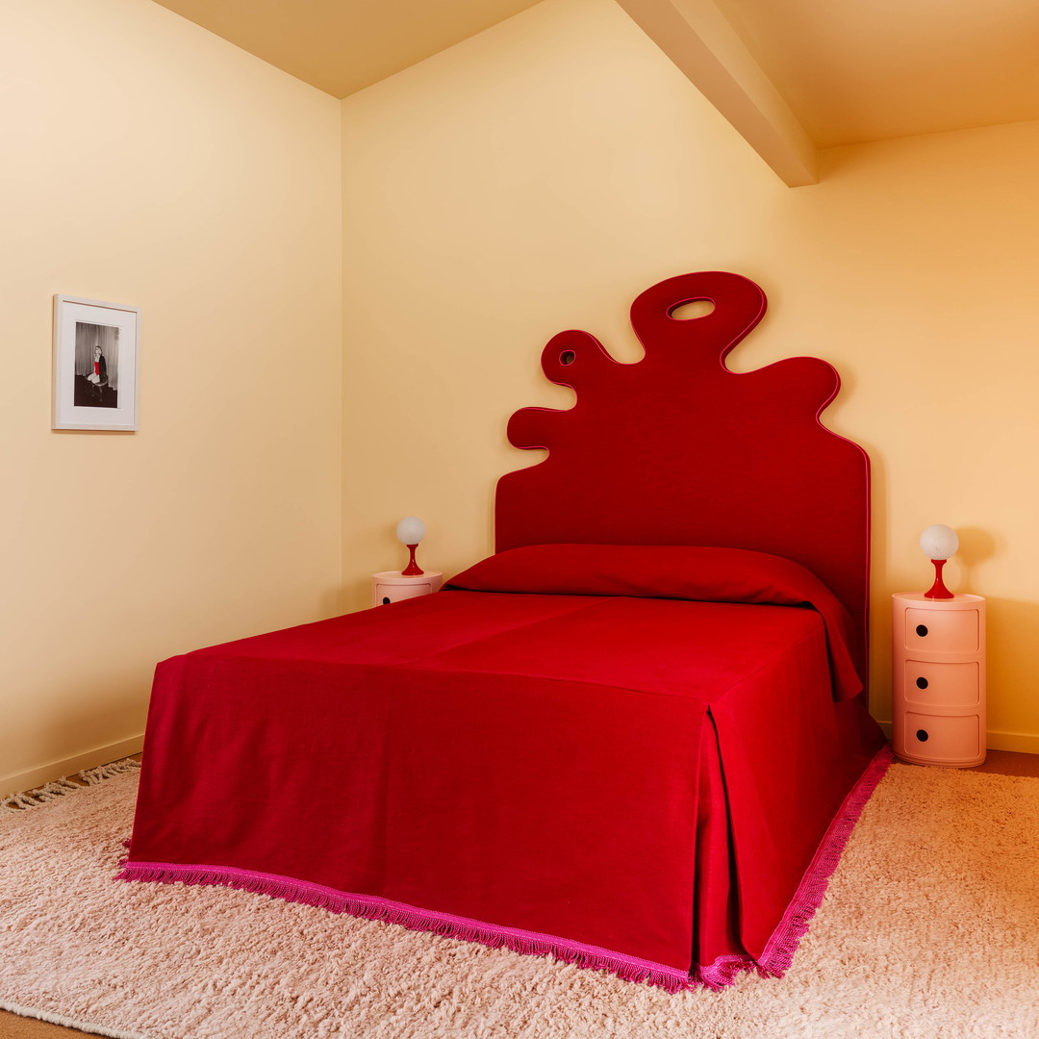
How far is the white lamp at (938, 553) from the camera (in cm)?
306.6
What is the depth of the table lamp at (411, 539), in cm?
401.6
